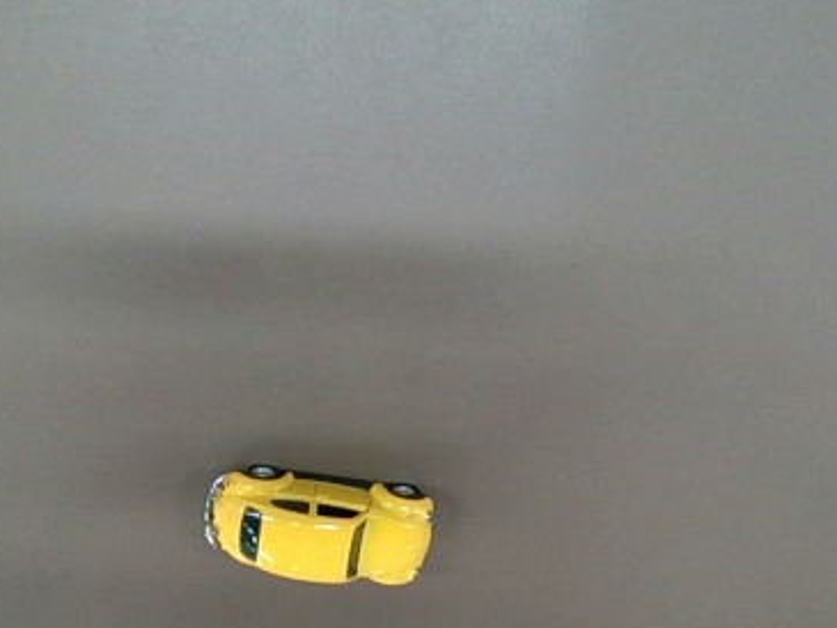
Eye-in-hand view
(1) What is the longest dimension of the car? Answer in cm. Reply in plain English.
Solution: 11 centimeters or so.
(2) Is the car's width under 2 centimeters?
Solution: No
